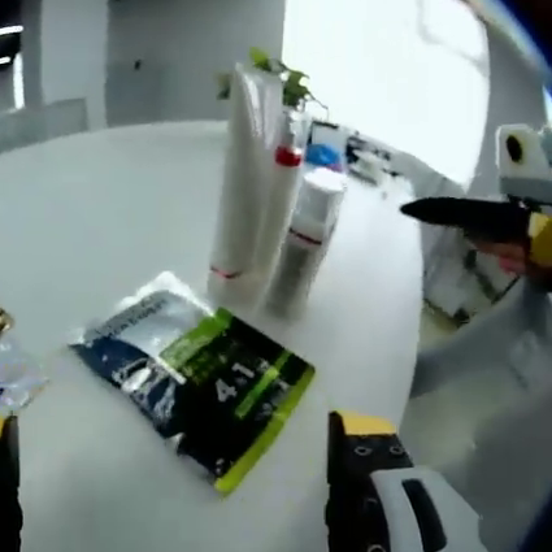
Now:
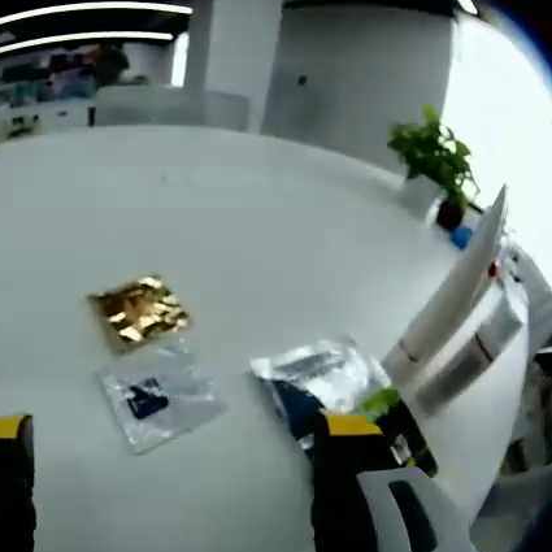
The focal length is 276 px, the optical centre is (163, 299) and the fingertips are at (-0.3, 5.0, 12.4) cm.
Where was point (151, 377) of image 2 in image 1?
out of view
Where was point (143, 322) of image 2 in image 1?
out of view
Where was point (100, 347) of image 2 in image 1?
out of view
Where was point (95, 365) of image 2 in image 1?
out of view
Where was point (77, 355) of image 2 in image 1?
out of view
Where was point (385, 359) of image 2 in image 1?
[206, 287]
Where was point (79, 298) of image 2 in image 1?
out of view
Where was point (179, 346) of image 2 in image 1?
[8, 343]
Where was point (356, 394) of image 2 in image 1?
[178, 329]
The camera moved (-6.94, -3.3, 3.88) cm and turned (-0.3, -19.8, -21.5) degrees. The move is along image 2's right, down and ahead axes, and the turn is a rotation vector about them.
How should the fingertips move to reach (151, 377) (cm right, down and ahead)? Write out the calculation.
Match in image 1: out of view, so can't triangulate
Depth by eye ~ 17.1 cm
Right of the camera ~ -0.8 cm
Down from the camera ~ 5.0 cm
From the fingertips = (right, down, depth) - fingertips = (-0.8, 5.0, 17.1) - (-0.3, 5.0, 12.4) = (-0.5, 0.0, 4.7) cm
Is that point where the fingertips would close? no
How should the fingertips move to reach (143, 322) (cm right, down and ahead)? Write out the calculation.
Match in image 1: out of view, so can't triangulate
Depth by eye ~ 20.3 cm
Right of the camera = (x - centre x) * depth / focal length = (143 - 163) * 20.3 / 276 = -1.5 cm
Down from the camera = (y - centre y) * depth / focal length = (322 - 299) * 20.3 / 276 = 1.7 cm
From the fingertips = (right, down, depth) - fingertips = (-1.5, 1.7, 20.3) - (-0.3, 5.0, 12.4) = (-1.2, -3.3, 7.9) cm
Is that point where the fingertips would close? no
